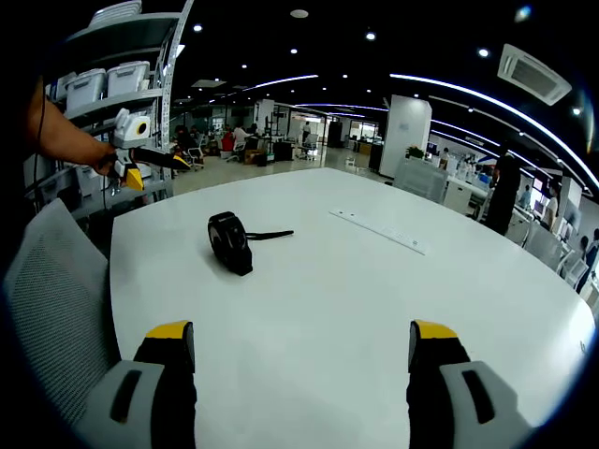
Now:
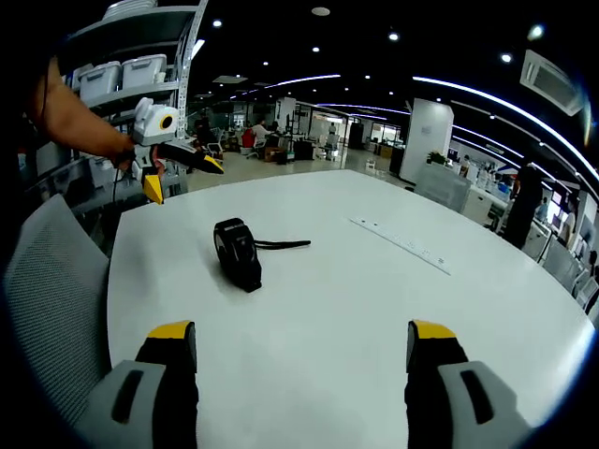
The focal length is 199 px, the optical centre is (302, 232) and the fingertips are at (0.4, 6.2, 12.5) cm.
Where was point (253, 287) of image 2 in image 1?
[246, 270]
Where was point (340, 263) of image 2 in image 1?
[323, 249]
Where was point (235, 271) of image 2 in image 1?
[228, 258]
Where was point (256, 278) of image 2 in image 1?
[248, 262]
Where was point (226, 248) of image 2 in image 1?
[220, 237]
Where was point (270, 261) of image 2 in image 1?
[259, 250]
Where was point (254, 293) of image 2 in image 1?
[246, 276]
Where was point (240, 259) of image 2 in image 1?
[233, 246]
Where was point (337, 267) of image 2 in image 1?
[320, 252]
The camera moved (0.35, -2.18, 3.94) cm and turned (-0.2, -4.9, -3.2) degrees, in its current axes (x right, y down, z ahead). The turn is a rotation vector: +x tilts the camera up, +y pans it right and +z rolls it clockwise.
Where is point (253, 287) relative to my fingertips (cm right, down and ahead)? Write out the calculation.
In image 1: (246, 270)
Lens distortion: small
With the camera's turn undone = (246, 270) rotated by (0.2, 4.9, 3.2) degrees = (262, 266)
Parallax in y = 266 - 287 = -21 px
Pixels from centre = 266 - 232 = 34 px
Depth = (focal length × move down - pixels from centre × move ahead) / parallax = (199 × (-2.18) - 34 × 3.94) / (-21) = (-433.82 - 133.96) / (-21) = -567.78 / (-21) = 27.0 cm
Right of the camera ≈ -7.0 cm
Down from the camera ≈ 7.9 cm
Offset = (right, down, depth) - fingertips = (-7.0, 7.9, 27.0) - (0.4, 6.2, 12.5) = (-7.4, 1.7, 14.5) cm
Between the fingers? no
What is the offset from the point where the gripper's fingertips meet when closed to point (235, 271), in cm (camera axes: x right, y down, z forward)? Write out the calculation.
In image 1: (228, 258)
Lens distortion: too large to triangulate
Estimated depth ≈ 26.4 cm
Right of the camera ≈ -9.5 cm
Down from the camera ≈ 5.5 cm
Offset = (right, down, depth) - fingertips = (-9.5, 5.5, 26.4) - (0.4, 6.2, 12.5) = (-9.9, -0.7, 13.9) cm
Between the fingers? no
